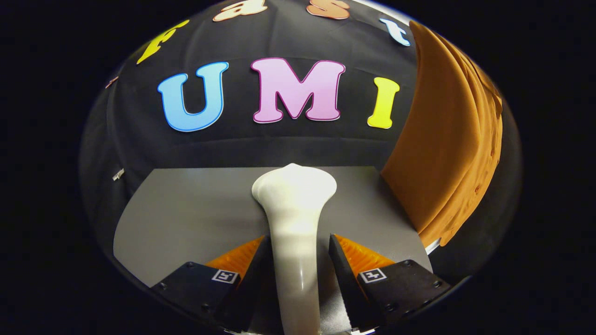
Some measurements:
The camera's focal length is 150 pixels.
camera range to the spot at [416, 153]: 163 millimeters.
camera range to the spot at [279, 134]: 614 millimeters.
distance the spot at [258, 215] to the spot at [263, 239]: 57 millimeters.
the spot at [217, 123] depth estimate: 517 millimeters.
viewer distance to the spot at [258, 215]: 186 millimeters.
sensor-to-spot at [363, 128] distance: 669 millimeters.
